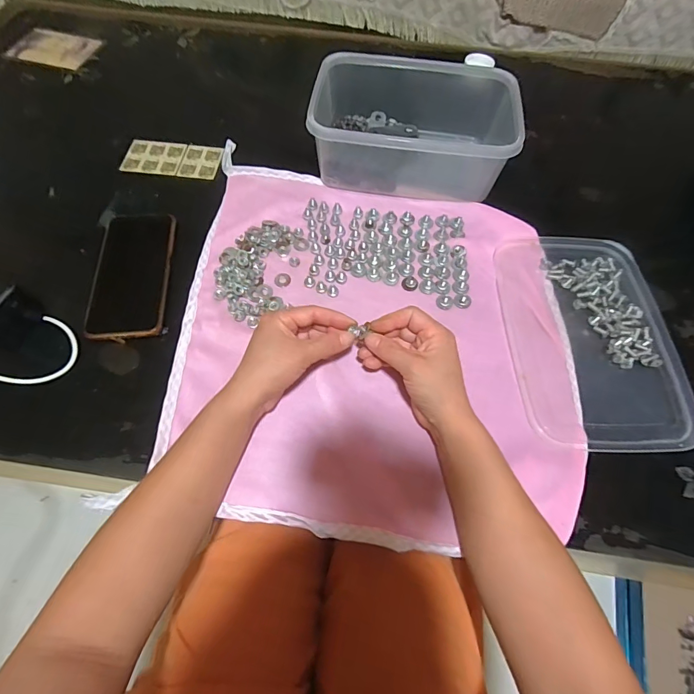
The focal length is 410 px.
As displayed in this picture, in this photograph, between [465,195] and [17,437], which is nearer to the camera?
[17,437]

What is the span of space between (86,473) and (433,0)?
1.173 m

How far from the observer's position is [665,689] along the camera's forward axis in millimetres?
698

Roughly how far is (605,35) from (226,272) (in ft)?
3.687

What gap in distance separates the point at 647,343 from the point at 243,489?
1.379 ft

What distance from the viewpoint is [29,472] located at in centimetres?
36.5

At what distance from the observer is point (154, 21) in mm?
675

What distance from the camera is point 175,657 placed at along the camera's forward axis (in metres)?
0.359

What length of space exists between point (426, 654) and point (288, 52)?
0.813 m

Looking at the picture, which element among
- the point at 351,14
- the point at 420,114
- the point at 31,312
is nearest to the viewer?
the point at 31,312

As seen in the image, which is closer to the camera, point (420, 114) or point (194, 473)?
point (194, 473)

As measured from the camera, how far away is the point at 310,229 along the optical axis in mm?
483

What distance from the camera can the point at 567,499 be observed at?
1.177 feet

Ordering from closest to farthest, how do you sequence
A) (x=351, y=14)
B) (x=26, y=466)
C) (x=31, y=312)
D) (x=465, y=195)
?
1. (x=26, y=466)
2. (x=31, y=312)
3. (x=465, y=195)
4. (x=351, y=14)

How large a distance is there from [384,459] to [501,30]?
111.9 cm

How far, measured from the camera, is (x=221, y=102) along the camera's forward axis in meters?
0.582

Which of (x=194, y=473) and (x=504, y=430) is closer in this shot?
(x=194, y=473)

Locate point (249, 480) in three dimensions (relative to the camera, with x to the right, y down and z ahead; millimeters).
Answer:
(-86, 117, 363)

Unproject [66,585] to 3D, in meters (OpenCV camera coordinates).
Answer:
(-0.186, 0.158, 0.276)

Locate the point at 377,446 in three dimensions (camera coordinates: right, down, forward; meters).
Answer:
(0.027, 0.089, 0.369)

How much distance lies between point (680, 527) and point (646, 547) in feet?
0.143

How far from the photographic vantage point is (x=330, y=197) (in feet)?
1.646

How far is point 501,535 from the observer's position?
1.019 feet
